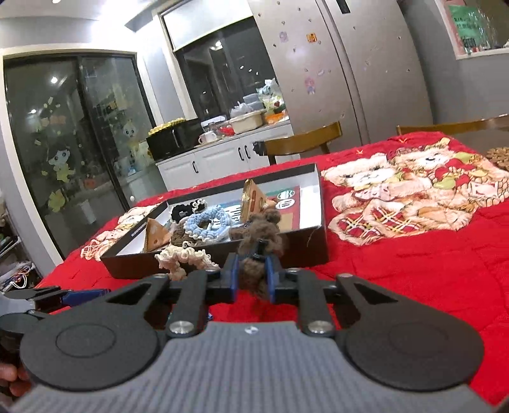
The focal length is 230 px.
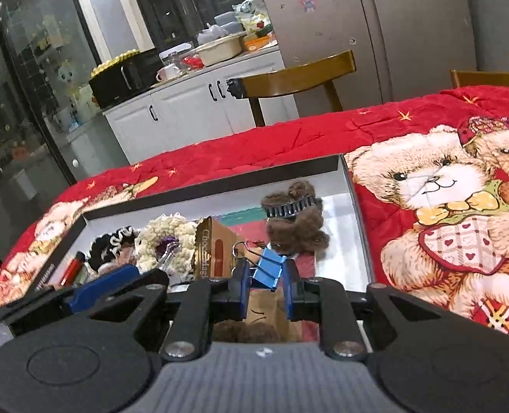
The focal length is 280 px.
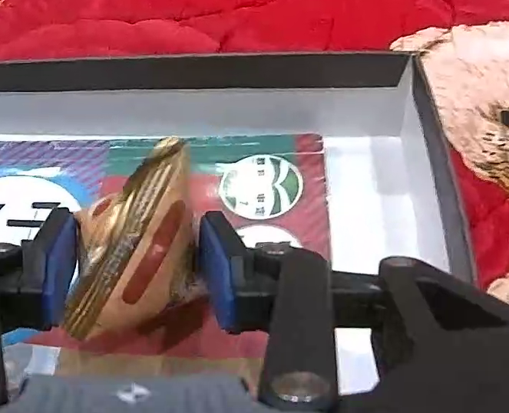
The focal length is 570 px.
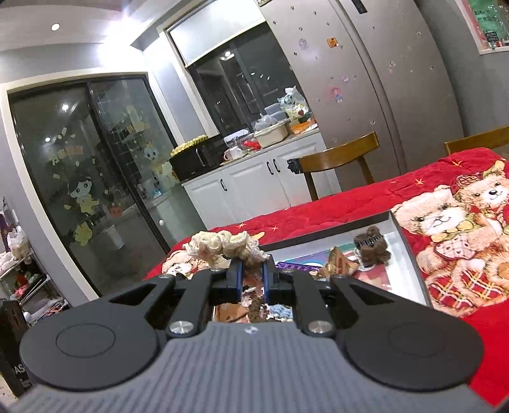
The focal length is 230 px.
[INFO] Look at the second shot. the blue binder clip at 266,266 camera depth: 13.4 cm
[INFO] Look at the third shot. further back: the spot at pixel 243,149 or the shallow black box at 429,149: the spot at pixel 243,149
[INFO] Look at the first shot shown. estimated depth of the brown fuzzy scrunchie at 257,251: 13.7 cm
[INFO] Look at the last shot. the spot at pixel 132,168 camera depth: 188.7 cm
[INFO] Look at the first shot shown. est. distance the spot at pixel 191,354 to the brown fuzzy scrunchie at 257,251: 9.3 cm
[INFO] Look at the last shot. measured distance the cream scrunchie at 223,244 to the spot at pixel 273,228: 43.7 cm
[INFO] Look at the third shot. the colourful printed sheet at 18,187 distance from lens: 21.6 cm
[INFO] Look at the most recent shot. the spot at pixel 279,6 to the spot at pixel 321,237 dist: 135.5 cm
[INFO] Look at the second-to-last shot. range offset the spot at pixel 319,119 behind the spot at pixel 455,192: 5.7 cm
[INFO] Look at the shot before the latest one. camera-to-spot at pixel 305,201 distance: 20.6 cm
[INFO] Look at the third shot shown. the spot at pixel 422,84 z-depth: 19.9 cm
